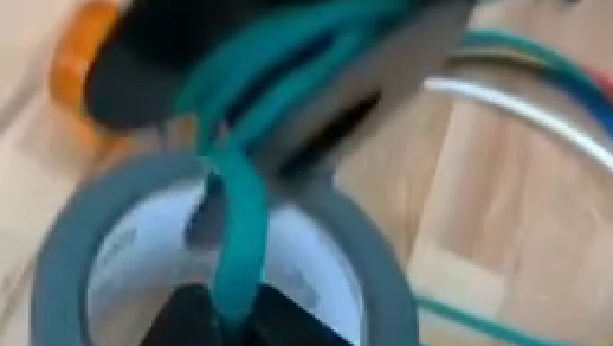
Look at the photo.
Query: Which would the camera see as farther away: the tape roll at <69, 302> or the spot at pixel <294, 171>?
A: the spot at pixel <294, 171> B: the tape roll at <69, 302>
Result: B
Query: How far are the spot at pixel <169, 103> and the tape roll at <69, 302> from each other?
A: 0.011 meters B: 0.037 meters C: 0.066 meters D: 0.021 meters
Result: C
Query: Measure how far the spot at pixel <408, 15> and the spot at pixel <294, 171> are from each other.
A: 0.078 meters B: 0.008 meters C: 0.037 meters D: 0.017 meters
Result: C
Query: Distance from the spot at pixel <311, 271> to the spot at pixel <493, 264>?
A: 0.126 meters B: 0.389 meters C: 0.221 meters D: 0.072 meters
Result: A
